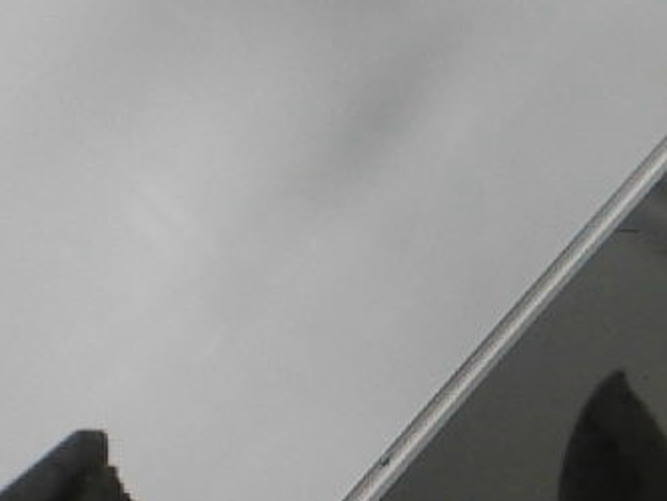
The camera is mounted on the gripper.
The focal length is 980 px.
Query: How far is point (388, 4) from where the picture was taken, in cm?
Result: Approx. 41.5 cm
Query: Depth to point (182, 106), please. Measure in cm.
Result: Approx. 37.5 cm
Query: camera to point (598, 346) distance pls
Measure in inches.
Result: Approx. 48.4 in
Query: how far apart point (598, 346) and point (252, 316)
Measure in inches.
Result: Approx. 35.4 in
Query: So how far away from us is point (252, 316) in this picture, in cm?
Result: Approx. 41.5 cm
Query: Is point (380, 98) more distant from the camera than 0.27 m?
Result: Yep
